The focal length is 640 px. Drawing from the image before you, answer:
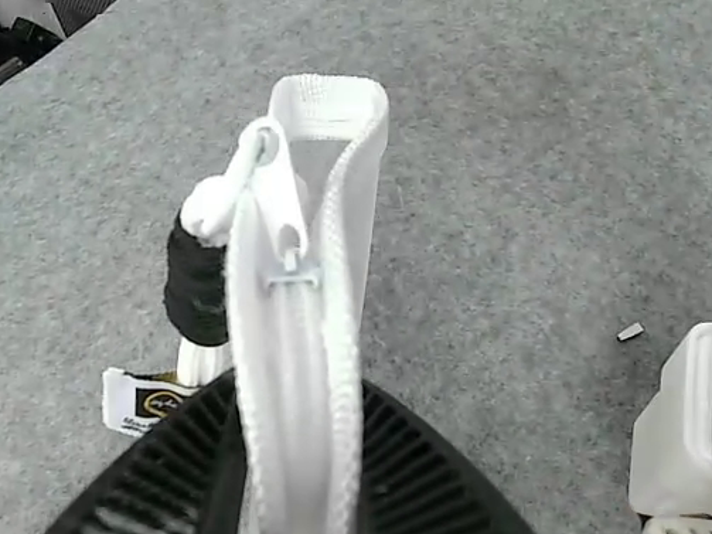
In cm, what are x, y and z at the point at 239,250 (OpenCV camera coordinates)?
(-2.1, -0.3, 11.7)

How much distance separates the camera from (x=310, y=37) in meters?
0.45

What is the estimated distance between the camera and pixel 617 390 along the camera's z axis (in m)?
0.30

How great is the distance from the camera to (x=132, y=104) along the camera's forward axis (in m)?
0.43

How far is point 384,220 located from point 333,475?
264mm

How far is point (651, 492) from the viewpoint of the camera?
0.25m

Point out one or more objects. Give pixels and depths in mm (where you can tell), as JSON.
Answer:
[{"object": "small label tag", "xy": [143, 402]}, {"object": "metal slider", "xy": [293, 276], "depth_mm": 116}]

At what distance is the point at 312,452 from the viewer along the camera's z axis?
0.356 ft

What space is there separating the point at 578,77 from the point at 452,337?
19.5 centimetres

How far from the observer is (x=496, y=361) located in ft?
1.03

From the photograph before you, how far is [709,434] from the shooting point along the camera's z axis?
20.9cm

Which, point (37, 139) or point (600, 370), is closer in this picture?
point (600, 370)

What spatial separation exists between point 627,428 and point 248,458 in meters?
0.23

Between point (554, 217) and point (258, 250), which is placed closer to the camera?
point (258, 250)

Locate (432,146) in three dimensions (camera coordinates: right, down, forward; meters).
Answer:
(0.045, -0.072, 0.388)

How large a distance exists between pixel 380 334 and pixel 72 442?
0.16 m

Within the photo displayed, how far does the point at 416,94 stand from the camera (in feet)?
1.35

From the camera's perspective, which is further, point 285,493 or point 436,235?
point 436,235
